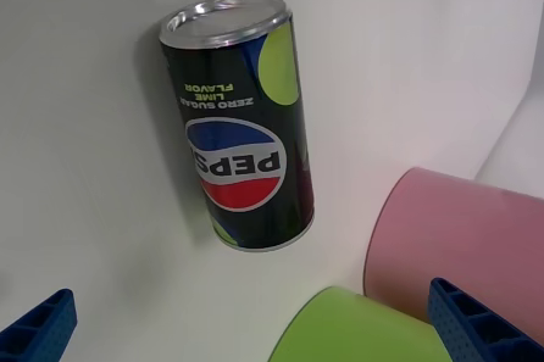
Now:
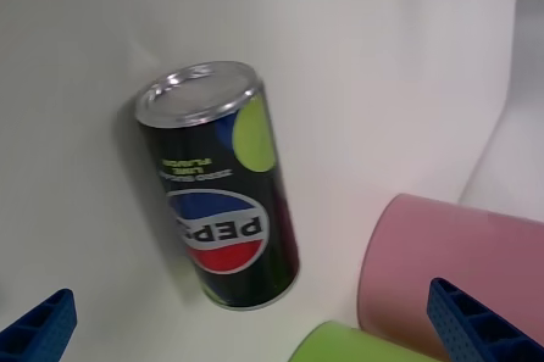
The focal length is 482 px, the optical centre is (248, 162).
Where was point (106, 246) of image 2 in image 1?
[121, 174]
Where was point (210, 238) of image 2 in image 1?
[226, 172]
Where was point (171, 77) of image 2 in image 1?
[198, 6]
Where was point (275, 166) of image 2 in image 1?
[297, 101]
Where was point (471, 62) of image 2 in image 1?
[497, 43]
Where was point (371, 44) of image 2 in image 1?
[398, 7]
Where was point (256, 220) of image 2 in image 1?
[275, 155]
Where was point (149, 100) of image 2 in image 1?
[174, 25]
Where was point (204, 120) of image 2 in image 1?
[230, 41]
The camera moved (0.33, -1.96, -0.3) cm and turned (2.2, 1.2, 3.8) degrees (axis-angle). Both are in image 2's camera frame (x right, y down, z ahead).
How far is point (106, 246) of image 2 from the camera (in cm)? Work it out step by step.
Match in image 1: (121, 174)
Lens distortion: small
With the camera's turn undone = (121, 174) rotated by (-2.2, -1.2, -3.8) degrees = (112, 201)
Parallax in y = 201 - 246 = -45 px
Pixels from centre = 201 - 162 = 39 px
Depth = (focal length * move down - pixels from centre * move ahead) / parallax = (482 * (-1.96) - 39 * (-0.3)) / (-45) = (-944.72 - (-11.7)) / (-45) = -933.02 / (-45) = 20.7 cm
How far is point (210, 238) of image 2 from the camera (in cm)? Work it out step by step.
Match in image 1: (226, 172)
Lens distortion: small
With the camera's turn undone = (226, 172) rotated by (-2.2, -1.2, -3.8) degrees = (217, 192)
Parallax in y = 192 - 238 = -46 px
Pixels from centre = 192 - 162 = 30 px
Depth = (focal length * move down - pixels from centre * move ahead) / parallax = (482 * (-1.96) - 30 * (-0.3)) / (-46) = (-944.72 - (-9)) / (-46) = -935.72 / (-46) = 20.3 cm
